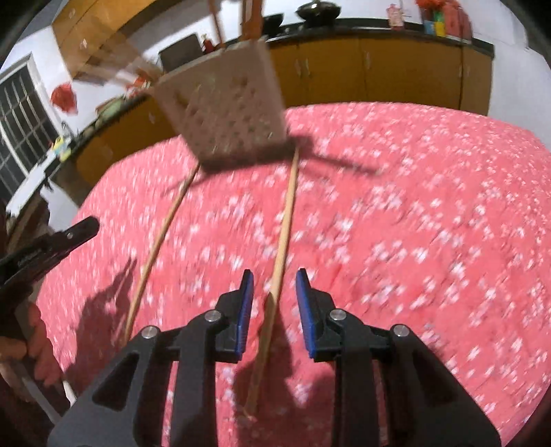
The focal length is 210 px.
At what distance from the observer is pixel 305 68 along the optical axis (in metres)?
1.01

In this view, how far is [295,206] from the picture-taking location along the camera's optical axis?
192mm

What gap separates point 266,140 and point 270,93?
0.06 m

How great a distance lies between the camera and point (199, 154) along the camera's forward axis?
0.833 feet

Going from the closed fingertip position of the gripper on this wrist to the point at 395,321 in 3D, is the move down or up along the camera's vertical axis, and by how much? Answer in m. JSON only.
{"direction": "down", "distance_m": 0.026}

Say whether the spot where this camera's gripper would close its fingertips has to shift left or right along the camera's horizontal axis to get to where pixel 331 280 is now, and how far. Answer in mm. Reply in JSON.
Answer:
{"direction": "right", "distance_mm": 39}

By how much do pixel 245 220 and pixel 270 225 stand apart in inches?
1.05

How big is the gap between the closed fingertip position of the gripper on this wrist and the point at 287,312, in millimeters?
25

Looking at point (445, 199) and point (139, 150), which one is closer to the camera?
point (445, 199)

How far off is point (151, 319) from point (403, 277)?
0.21 meters

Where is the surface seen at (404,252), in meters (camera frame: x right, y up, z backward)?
(0.097, -0.021, -0.136)

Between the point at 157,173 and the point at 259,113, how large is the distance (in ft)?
0.75

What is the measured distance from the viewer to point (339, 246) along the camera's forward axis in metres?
0.16

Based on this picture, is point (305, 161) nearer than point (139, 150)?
Yes

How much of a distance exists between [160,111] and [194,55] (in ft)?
2.11

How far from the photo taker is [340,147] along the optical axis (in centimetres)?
23.6

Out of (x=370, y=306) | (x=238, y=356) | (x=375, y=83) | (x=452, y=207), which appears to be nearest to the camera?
(x=238, y=356)

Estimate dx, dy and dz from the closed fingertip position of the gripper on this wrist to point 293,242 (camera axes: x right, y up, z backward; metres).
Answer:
(0.014, 0.022, -0.040)

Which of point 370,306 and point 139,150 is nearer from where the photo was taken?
point 370,306

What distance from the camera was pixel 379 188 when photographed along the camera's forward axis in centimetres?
18.0

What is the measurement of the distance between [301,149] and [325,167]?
51 mm

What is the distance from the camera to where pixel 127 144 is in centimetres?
141.8

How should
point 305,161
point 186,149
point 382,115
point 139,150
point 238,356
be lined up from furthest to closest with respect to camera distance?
point 139,150 > point 186,149 > point 382,115 > point 305,161 > point 238,356

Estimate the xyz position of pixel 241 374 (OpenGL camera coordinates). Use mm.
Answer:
(-22, -99, -113)

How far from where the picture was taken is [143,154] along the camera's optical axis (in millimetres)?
431

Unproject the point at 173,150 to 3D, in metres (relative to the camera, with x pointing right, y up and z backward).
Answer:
(-0.201, 0.147, -0.369)

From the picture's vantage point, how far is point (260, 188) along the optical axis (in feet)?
0.73
